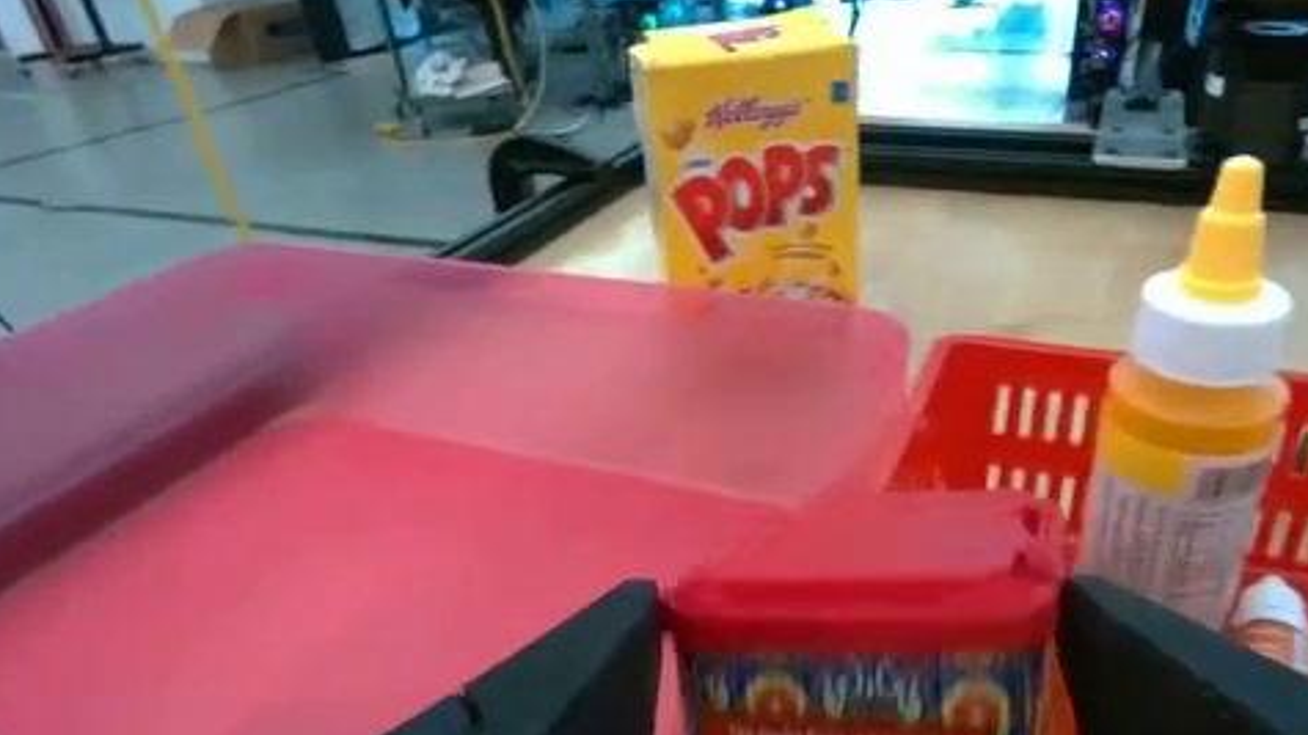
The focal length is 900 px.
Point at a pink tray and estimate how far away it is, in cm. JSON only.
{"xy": [301, 510], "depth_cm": 28.9}
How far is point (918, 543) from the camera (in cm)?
10.5
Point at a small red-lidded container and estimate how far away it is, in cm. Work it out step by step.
Location: (863, 733)
Edge pixels: (687, 715), (1039, 715)
Span in the image = 1039 − 687 = 352 px
Actual span ≈ 3.9 cm
Distance = focal length × actual span ÷ span in the image = 900 × 3.9 ÷ 352 = 10.0 cm
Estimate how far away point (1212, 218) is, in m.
0.162
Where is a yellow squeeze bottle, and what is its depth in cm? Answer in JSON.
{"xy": [1179, 403], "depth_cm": 17.1}
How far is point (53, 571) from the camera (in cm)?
26.5
